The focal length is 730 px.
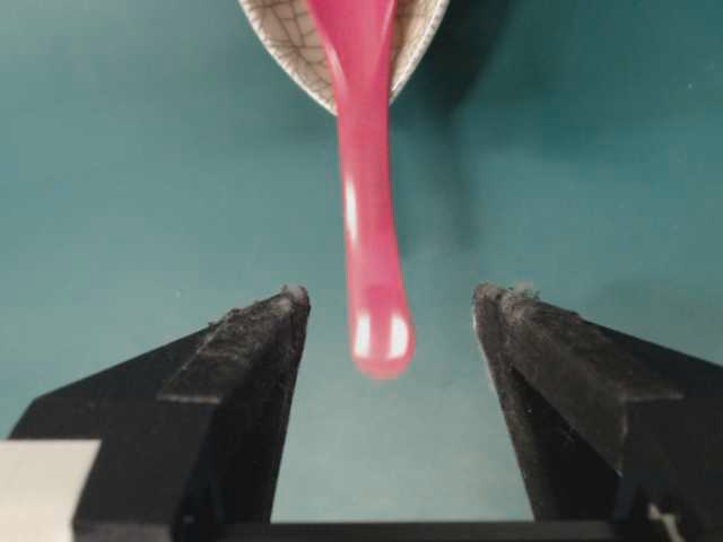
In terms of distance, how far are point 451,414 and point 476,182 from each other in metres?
0.076

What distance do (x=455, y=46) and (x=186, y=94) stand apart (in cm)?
8.1

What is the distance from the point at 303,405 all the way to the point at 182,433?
0.533 ft

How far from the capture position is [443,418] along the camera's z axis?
0.239 metres

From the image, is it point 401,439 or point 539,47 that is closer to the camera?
point 539,47

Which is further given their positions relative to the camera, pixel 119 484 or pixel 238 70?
pixel 238 70

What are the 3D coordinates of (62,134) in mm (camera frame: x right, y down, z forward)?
(-92, -46, 230)

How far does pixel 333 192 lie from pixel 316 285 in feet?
0.098

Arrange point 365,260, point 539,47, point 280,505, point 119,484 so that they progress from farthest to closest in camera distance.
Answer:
point 280,505, point 539,47, point 365,260, point 119,484

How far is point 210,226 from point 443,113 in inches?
3.15

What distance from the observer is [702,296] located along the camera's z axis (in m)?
0.218

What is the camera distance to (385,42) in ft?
0.622

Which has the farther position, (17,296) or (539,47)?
(17,296)

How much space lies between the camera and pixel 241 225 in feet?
0.757

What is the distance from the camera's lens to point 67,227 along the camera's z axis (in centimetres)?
23.8

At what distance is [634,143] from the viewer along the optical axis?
210mm

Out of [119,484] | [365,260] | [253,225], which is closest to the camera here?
[119,484]

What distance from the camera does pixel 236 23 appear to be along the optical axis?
0.703ft

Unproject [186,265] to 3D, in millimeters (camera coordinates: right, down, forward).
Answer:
(-55, -5, 236)

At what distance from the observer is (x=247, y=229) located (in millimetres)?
231

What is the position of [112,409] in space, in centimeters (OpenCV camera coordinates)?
(-2.9, 1.5, 8.8)

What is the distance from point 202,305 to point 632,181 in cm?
13.8

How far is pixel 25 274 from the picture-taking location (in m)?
0.244
